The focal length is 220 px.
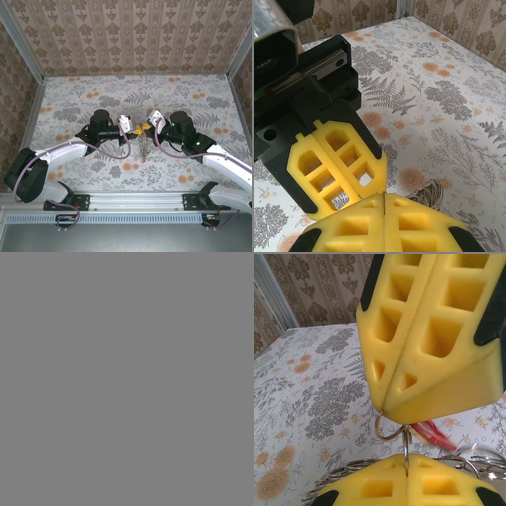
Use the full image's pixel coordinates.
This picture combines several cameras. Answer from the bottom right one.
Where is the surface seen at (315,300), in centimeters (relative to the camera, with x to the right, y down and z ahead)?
(-20.0, -25.1, 72.3)

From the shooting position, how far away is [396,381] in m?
0.066

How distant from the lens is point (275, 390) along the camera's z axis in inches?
19.61

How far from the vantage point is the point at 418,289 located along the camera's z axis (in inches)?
2.49

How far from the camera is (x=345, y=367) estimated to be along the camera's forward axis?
19.79 inches

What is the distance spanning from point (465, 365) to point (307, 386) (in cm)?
46.0

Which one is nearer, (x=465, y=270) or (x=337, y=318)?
(x=465, y=270)

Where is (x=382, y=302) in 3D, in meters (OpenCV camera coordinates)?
(0.001, -0.025, 0.072)

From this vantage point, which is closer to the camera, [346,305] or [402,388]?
[402,388]

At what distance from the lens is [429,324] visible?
0.202 ft

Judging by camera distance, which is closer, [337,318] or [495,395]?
[495,395]

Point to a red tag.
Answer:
(433, 435)

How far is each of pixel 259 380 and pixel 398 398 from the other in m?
0.560

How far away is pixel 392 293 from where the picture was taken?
74 millimetres

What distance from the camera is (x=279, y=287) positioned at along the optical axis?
71.9cm

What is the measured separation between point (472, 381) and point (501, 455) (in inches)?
10.47

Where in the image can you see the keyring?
[503, 471]

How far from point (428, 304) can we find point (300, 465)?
0.336 metres

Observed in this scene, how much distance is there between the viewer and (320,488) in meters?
0.298
